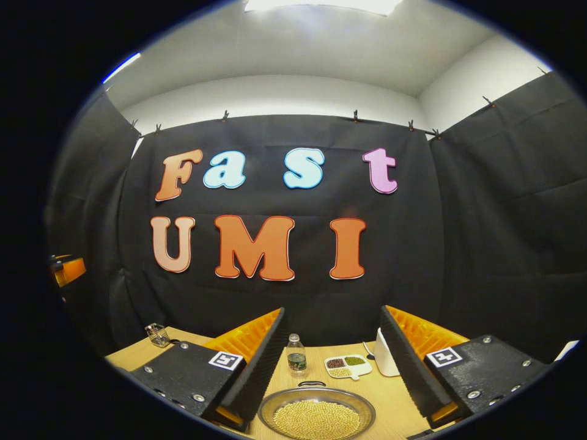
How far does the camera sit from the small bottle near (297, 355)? 43.5 cm
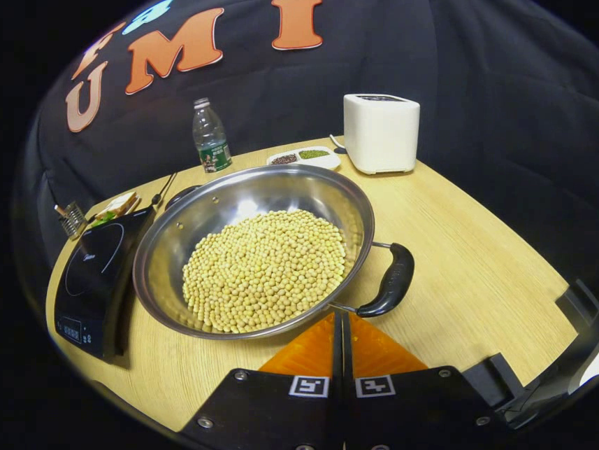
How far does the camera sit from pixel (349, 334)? 10.9 cm
